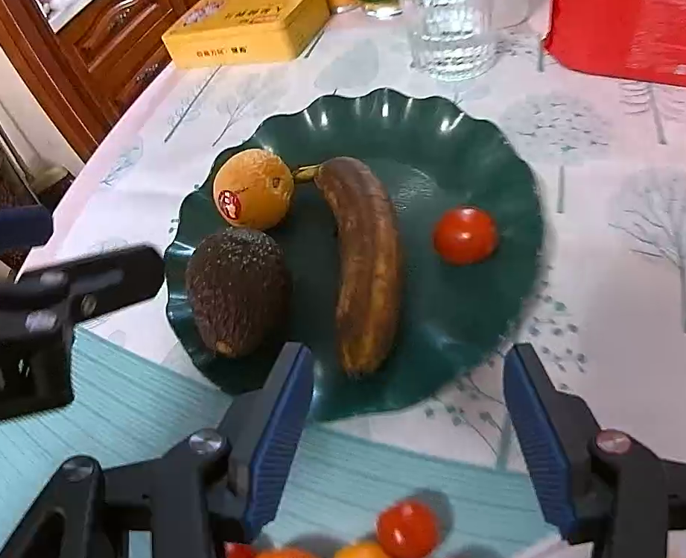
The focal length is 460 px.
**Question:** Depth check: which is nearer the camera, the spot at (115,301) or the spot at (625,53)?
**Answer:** the spot at (115,301)

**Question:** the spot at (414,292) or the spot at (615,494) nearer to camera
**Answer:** the spot at (615,494)

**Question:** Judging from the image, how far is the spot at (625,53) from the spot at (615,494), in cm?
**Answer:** roughly 36 cm

